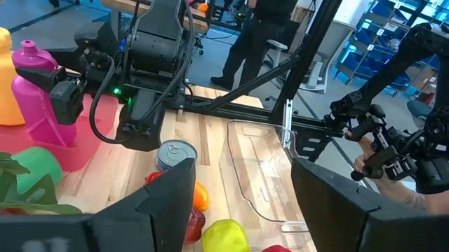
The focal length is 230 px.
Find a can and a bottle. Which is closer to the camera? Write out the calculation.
Can: pixel (175, 150), depth ≈ 48.9 cm
Bottle: pixel (49, 132), depth ≈ 37.7 cm
Comparison: 37.7 < 48.9
Closer: bottle
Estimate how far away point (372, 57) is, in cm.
446.7
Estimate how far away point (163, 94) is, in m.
0.314
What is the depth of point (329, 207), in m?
0.076
